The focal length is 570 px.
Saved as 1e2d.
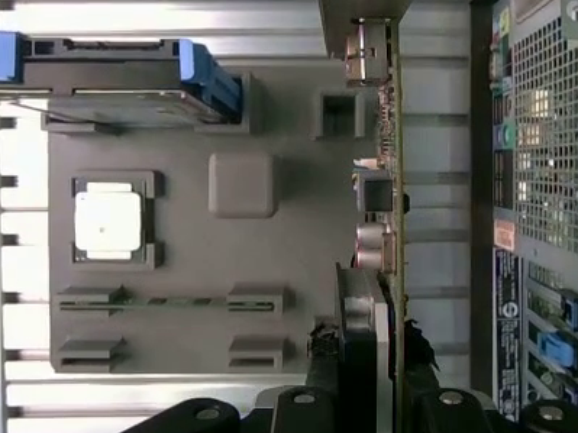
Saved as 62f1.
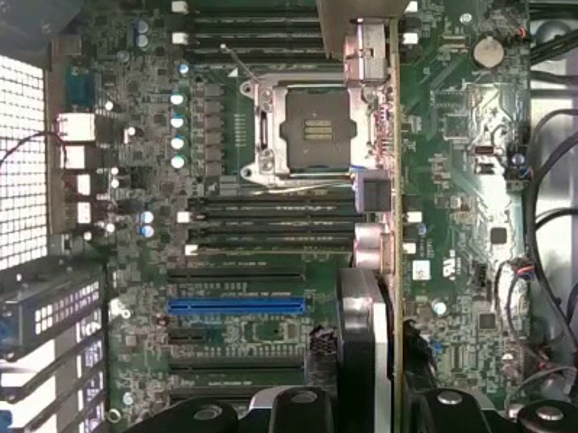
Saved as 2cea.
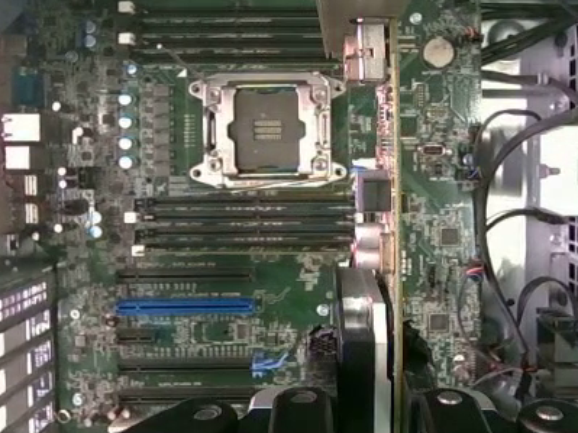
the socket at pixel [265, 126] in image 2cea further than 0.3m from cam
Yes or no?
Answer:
yes
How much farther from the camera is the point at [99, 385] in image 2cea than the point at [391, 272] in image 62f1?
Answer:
0.258m
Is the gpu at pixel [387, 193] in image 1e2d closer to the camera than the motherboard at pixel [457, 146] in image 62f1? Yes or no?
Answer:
yes
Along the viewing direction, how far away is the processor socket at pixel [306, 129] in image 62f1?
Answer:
0.375m
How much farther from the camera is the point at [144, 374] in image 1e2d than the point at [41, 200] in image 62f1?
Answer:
0.056m
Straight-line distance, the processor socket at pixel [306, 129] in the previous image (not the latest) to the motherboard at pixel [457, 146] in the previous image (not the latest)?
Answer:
0.102m
